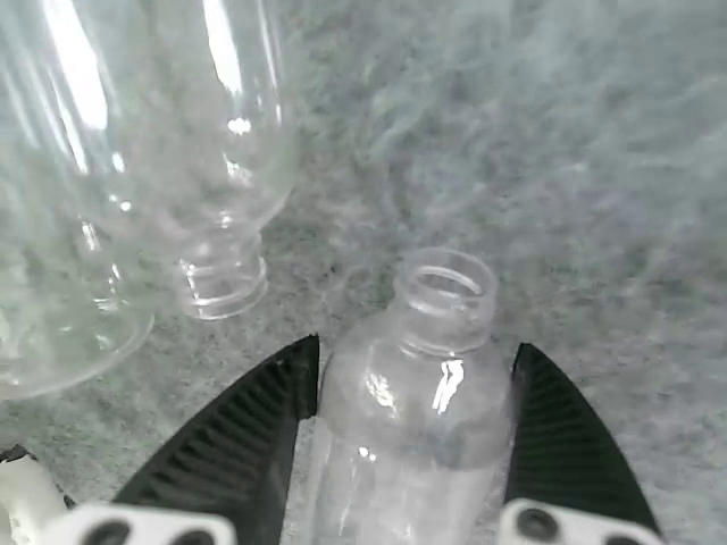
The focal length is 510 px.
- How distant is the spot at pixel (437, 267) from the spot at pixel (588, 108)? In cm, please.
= 4.7
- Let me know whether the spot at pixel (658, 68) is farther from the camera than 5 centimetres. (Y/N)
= Y
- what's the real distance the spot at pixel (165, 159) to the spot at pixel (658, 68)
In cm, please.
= 10.9
